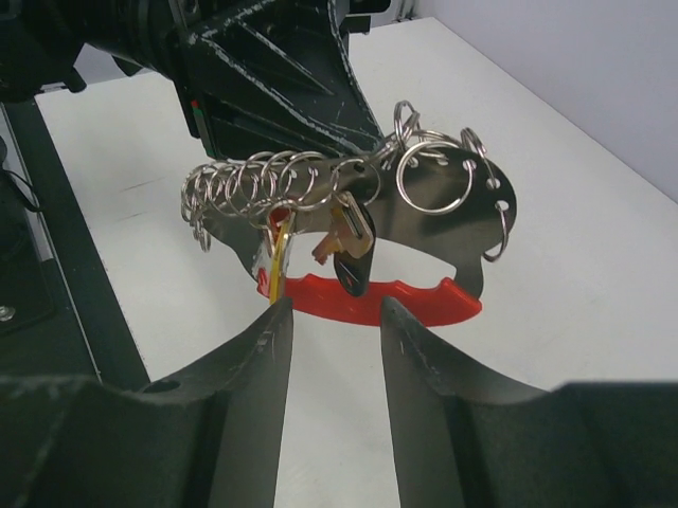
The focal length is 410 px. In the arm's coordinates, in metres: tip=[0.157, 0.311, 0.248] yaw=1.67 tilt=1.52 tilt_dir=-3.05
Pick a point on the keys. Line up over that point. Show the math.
Keys: pixel (348, 249)
Spot straight below the gripper: (301, 448)
Offset right in the picture ~ 0.003 m
Offset up in the picture ~ 0.020 m
Picture right, in the arm's axes = (cos(yaw), sin(yaw)) = (cos(1.67), sin(1.67)) = (-0.099, 0.995)
Picture up, in the arm's axes = (-sin(yaw), cos(yaw)) = (-0.995, -0.099)
Move = offset right * picture right + offset up * picture up = 0.003 * (-0.099, 0.995) + 0.020 * (-0.995, -0.099) = (-0.020, 0.001) m
Goal = tip + move = (0.157, 0.311) + (-0.020, 0.001) = (0.137, 0.312) m
Distance to move = sqrt((-0.020)**2 + 0.001**2) = 0.02002 m
Lined up before moving (within 0.02 m)? 0.02002 >= 0.02, so no
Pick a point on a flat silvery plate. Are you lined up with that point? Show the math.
Flat silvery plate: pixel (445, 228)
Spot straight below the gripper: (301, 448)
Offset right in the picture ~ 0.034 m
Offset up in the picture ~ 0.018 m
Picture right, in the arm's axes = (cos(yaw), sin(yaw)) = (cos(1.67), sin(1.67)) = (-0.099, 0.995)
Picture up, in the arm's axes = (-sin(yaw), cos(yaw)) = (-0.995, -0.099)
Move = offset right * picture right + offset up * picture up = 0.034 * (-0.099, 0.995) + 0.018 * (-0.995, -0.099) = (-0.021, 0.032) m
Goal = tip + move = (0.157, 0.311) + (-0.021, 0.032) = (0.136, 0.343) m
Distance to move = sqrt((-0.021)**2 + 0.032**2) = 0.038 m
Lined up (within 0.02 m)? 0.038 >= 0.02, so no
